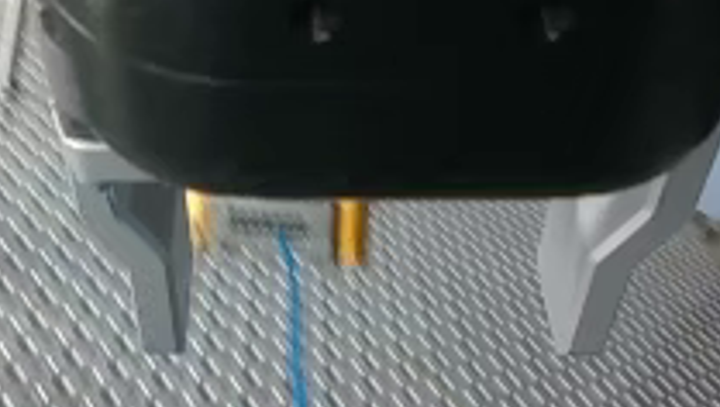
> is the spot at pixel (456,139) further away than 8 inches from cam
Nope
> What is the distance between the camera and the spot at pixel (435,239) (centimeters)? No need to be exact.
68 centimeters
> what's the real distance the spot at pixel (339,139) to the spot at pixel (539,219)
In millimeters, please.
692 millimeters
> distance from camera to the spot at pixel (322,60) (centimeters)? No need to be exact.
8 centimeters
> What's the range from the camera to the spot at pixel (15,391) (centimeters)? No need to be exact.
41 centimeters
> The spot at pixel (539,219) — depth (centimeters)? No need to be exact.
77 centimeters
